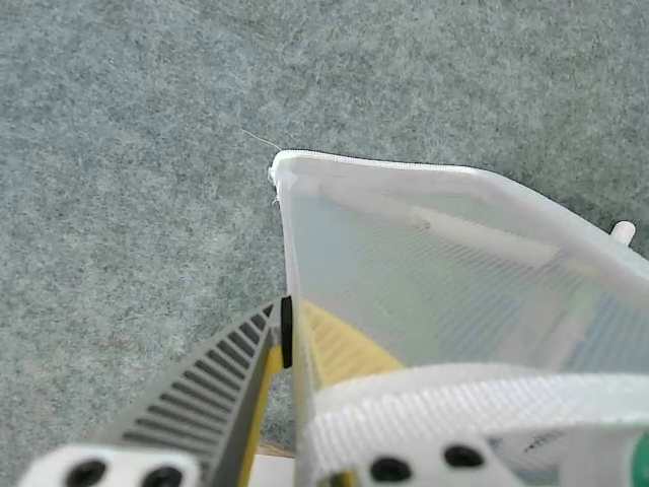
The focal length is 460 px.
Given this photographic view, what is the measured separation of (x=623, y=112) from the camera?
273mm

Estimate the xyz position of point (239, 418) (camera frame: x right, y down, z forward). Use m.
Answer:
(-0.011, 0.027, 0.070)

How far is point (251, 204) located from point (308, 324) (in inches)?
6.58

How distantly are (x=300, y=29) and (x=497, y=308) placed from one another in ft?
0.568

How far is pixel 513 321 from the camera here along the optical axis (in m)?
0.193

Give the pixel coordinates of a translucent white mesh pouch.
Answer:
(426, 275)

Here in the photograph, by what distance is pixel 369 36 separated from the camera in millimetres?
252

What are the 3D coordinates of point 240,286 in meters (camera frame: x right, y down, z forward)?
(-0.041, 0.028, 0.255)

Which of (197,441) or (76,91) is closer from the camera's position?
(197,441)

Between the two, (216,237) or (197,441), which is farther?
(216,237)

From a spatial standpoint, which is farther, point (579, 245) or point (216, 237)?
point (216, 237)

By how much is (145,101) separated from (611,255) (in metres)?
0.237

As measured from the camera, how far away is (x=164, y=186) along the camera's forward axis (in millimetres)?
248

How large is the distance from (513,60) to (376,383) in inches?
9.85

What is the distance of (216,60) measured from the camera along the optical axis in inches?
9.66

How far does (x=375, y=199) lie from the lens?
191 mm

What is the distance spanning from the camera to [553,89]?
0.267 meters

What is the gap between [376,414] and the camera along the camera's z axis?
2.48 inches
